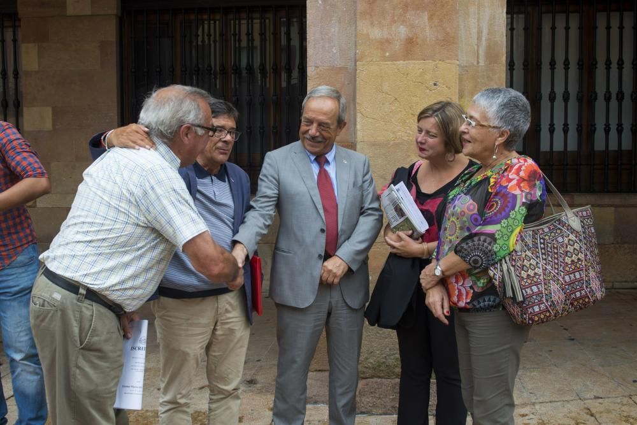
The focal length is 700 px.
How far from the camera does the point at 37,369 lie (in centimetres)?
380

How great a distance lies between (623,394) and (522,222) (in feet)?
8.00

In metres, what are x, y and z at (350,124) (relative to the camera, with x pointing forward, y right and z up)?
(4.95, 0.23, 0.63)

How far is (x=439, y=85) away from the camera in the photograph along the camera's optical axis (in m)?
4.63

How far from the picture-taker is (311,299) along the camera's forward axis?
359 cm

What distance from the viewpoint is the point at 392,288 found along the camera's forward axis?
12.0ft

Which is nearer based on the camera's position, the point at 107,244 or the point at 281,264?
the point at 107,244

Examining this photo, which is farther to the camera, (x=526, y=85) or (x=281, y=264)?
(x=526, y=85)

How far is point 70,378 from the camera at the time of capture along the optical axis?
2.70 metres

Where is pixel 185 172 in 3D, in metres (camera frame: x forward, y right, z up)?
(3.33, -0.64, 0.19)

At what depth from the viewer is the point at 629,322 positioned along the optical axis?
21.5ft

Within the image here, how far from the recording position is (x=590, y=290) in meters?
2.91

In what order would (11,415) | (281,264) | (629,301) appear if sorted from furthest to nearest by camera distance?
1. (629,301)
2. (11,415)
3. (281,264)

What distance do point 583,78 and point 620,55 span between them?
47 cm

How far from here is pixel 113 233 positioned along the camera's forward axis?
103 inches

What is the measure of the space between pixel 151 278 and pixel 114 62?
5784 mm

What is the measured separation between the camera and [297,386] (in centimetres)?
370

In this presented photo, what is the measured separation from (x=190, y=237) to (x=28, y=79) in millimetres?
6348

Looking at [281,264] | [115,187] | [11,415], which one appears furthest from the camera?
[11,415]

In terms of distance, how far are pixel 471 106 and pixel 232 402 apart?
188 centimetres

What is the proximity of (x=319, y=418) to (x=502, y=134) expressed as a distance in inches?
88.7

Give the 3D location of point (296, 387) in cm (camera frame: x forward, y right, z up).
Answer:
(370, -12, -93)

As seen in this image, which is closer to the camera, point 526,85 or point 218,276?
point 218,276
